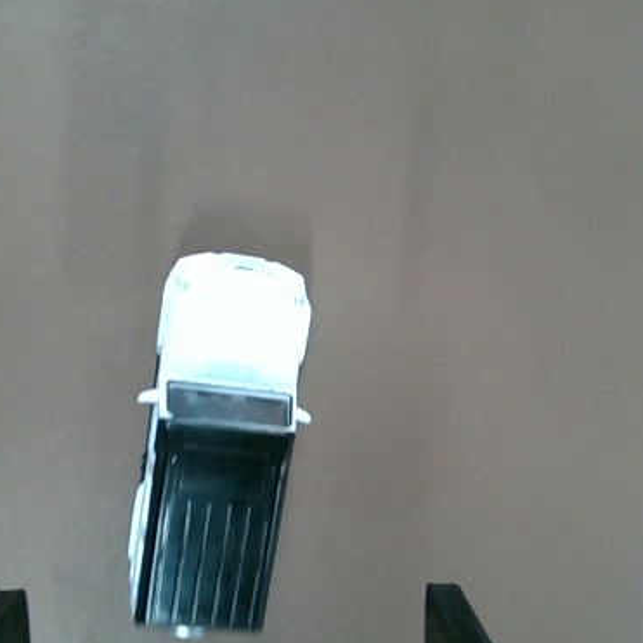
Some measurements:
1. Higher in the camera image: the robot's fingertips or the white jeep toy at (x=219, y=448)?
In the camera image, the white jeep toy at (x=219, y=448) appears higher than the robot's fingertips.
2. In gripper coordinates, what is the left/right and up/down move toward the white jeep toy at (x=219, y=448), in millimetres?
Go 6 millimetres left and 27 millimetres up.
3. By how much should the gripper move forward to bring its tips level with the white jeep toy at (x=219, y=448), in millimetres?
Still 49 millimetres.
